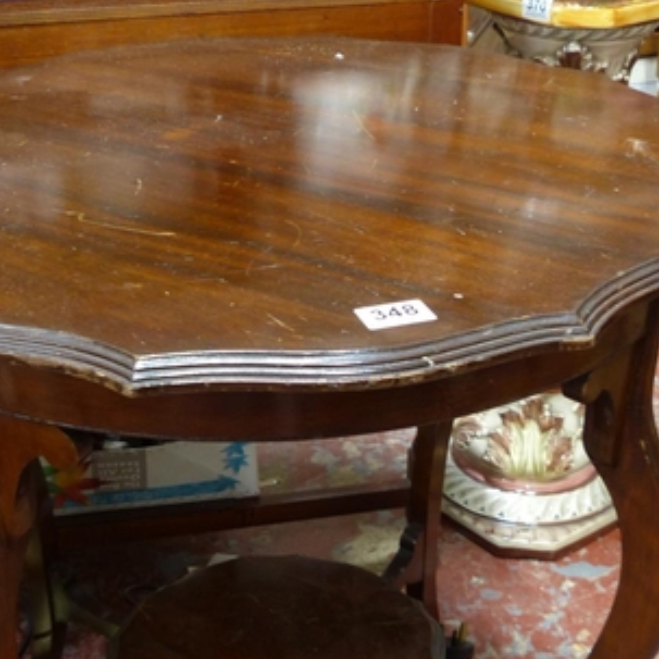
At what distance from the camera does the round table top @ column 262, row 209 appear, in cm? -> Approximately 137.0 centimeters.
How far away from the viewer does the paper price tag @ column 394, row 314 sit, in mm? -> Approximately 1208 millimeters.
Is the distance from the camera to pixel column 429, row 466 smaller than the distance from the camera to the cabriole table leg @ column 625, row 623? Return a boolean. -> False
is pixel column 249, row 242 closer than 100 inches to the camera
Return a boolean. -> True
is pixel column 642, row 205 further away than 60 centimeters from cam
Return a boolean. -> True
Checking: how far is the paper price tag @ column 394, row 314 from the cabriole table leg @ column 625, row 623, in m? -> Approximately 0.413 meters.
